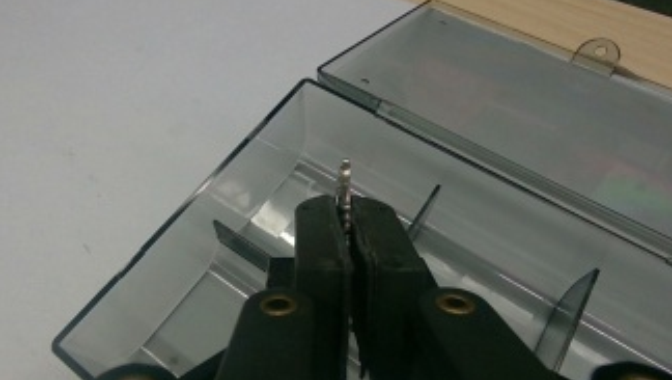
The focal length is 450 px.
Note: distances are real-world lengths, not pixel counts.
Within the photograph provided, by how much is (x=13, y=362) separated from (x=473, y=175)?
0.585 feet

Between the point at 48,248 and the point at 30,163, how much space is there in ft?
0.162

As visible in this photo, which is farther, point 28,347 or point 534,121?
point 534,121

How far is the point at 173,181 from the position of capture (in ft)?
0.649

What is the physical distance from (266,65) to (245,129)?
4.5 centimetres

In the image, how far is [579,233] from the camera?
0.153m

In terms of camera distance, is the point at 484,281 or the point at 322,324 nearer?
the point at 322,324

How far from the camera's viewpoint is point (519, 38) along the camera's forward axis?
0.823 ft

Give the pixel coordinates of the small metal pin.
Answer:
[345,179]

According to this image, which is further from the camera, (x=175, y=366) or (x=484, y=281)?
(x=484, y=281)

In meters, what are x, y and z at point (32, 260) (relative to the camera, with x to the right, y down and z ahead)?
(-0.124, 0.029, 0.174)

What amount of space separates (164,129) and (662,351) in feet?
0.720

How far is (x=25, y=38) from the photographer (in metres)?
0.246

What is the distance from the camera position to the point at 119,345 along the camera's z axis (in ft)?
0.462

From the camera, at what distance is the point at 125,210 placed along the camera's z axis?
0.188m

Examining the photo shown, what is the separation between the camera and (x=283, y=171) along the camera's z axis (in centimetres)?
19.0

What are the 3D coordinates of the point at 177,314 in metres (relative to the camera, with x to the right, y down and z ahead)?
(-0.059, 0.047, 0.163)

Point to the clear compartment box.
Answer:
(177,302)

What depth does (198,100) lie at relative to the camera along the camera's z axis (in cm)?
22.4
